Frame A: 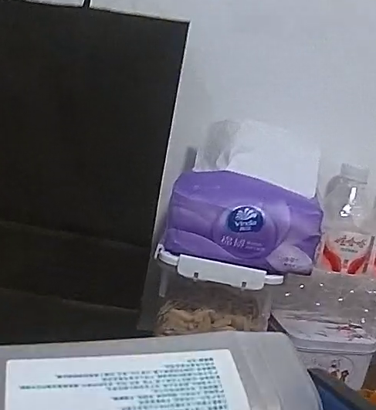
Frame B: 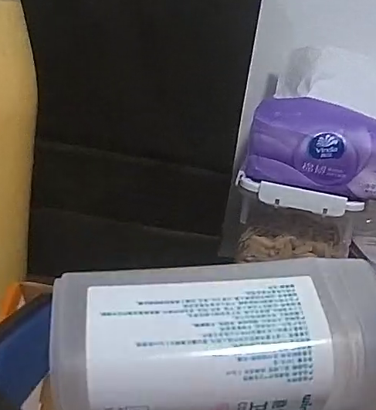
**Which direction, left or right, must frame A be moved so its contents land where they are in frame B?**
Right

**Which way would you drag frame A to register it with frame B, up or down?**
Up

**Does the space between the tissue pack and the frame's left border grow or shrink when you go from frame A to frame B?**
Grow

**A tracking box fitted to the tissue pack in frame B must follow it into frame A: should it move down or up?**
Down

